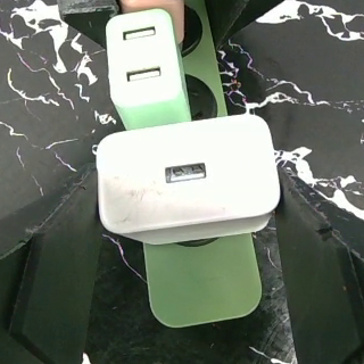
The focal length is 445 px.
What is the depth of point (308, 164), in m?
0.225
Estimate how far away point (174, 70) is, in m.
0.162
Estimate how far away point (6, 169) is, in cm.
23.4
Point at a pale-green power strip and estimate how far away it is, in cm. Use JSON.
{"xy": [207, 299], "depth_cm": 17.6}
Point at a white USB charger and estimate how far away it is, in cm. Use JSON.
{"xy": [184, 173], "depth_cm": 13.1}
